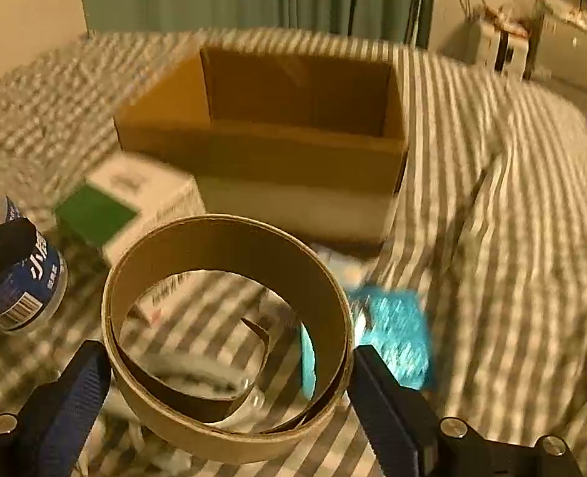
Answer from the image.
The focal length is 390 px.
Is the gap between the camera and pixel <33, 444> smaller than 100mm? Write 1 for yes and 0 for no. 1
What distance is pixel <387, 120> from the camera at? ~365mm
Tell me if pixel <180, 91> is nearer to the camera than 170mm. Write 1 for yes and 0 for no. 0
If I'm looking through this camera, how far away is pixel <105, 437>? ~190mm
